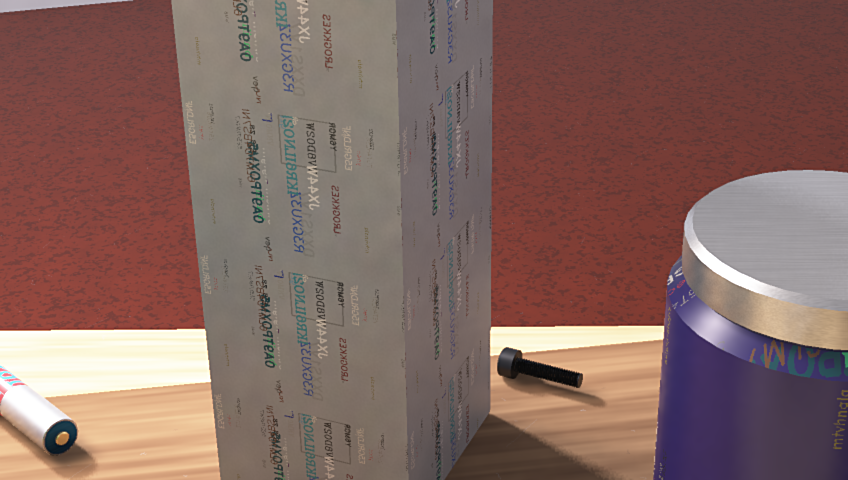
camera-to-battery at (35, 415) distance	0.506 m.
deeper object, the bolt at (518, 365) vs pixel (240, 298)	The bolt at (518, 365).
sensor-to-pixel (754, 434) distance	0.369 m.
closer: pixel (308, 384) or pixel (745, 272)	Pixel (745, 272).
lens-to-pixel (510, 300) distance	2.316 m.
